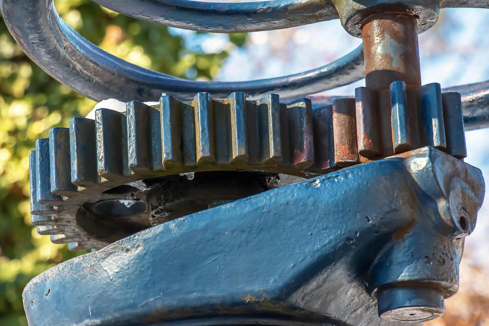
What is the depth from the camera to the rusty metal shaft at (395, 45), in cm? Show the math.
Edges: (385, 12), (385, 88)
True size across the line of sight ~ 5.0 cm
Size in the image = 88 - 12 = 76 px
Focal length ~ 1590 px
Distance from the camera = focal length * true size / size in the image = 1590 * 5.0 / 76 = 104.6 cm
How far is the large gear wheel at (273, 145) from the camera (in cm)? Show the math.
Edges: (29, 203), (459, 93)
True size across the line of sight ~ 29.1 cm
Size in the image = sqrt((459 - 29)**2 + (203 - 93)**2) = 444 px
Distance from the camera = focal length * true size / size in the image = 1590 * 29.1 / 444 = 104.2 cm
